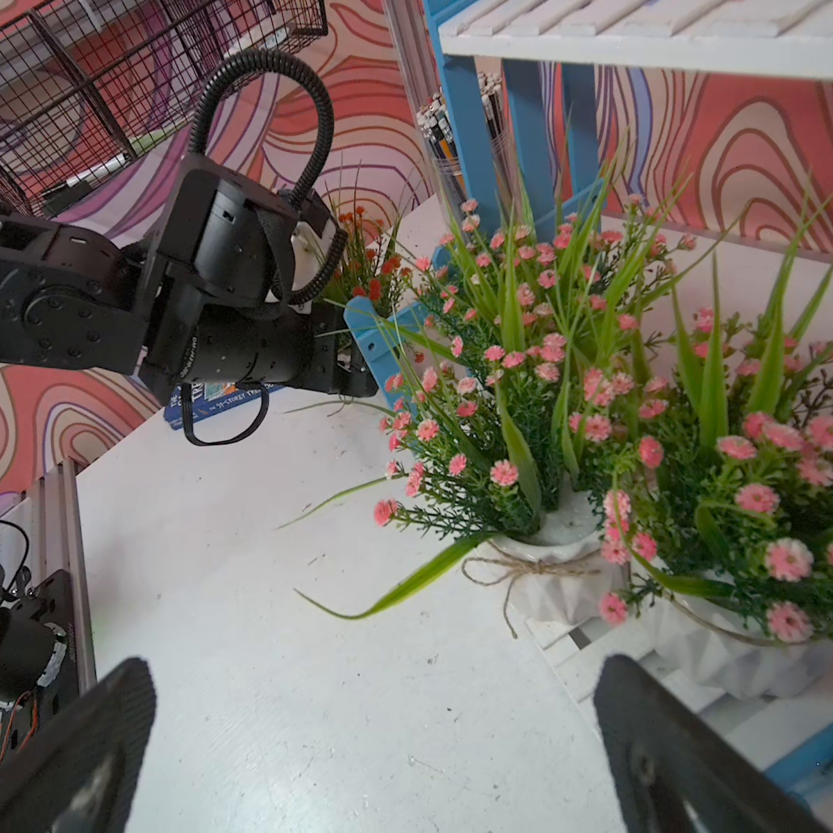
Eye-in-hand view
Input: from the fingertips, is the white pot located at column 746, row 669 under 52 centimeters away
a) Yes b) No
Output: a)
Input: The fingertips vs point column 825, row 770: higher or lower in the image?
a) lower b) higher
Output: b)
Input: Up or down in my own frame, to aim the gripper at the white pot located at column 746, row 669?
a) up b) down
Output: b)
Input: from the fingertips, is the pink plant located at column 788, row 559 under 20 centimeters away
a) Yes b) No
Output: a)
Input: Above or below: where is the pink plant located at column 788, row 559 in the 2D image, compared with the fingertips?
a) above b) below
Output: a)
